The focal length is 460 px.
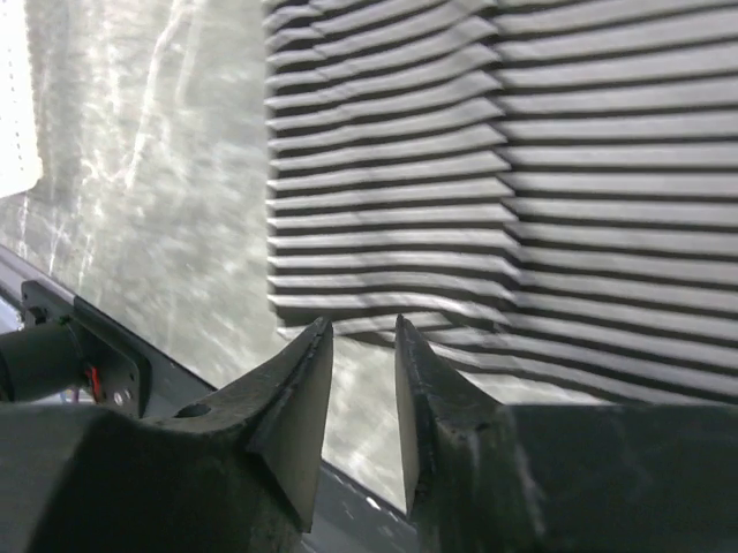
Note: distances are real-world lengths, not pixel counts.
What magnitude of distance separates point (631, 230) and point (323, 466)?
0.214 m

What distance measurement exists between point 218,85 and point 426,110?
135 millimetres

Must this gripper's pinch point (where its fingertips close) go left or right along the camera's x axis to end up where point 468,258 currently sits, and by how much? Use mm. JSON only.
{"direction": "right", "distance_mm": 45}

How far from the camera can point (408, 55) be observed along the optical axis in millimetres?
196

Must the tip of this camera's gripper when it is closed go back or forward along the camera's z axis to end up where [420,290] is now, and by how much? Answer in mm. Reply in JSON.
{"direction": "forward", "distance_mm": 66}

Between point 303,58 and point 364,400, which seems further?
point 364,400

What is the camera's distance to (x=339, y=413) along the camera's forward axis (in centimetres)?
25.9

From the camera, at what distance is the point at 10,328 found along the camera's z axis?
0.491 m

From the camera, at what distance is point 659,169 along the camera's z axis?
0.510 feet

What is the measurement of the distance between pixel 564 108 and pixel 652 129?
3.1 centimetres

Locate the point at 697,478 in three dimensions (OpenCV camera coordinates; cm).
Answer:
(2.2, 1.4, 3.1)

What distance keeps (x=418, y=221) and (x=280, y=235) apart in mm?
88

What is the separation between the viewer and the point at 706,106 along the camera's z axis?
145mm

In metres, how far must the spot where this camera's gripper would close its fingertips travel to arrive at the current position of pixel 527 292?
0.079

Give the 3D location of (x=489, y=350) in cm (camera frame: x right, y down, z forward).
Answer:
(5.0, 3.4, 20.2)

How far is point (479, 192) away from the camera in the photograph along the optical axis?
19.1cm

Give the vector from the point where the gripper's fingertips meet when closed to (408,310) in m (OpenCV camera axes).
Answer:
(0.020, -0.001, 0.072)

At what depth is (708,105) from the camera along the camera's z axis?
14.5 cm

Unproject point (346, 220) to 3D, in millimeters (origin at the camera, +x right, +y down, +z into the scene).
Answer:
(-16, -27, 231)

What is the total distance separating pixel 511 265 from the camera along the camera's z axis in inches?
7.47

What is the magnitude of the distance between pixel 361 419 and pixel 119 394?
0.790ft

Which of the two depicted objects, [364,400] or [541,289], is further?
[364,400]

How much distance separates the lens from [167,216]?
0.311 meters

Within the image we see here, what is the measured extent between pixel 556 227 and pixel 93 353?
15.11 inches

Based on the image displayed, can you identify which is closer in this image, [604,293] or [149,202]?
[604,293]

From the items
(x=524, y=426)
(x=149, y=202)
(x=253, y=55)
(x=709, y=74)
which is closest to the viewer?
(x=524, y=426)

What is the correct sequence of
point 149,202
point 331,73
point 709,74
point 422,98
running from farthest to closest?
point 149,202
point 331,73
point 422,98
point 709,74
